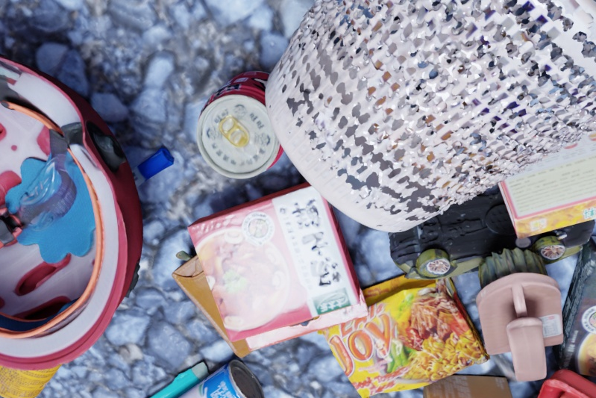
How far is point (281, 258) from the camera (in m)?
0.539
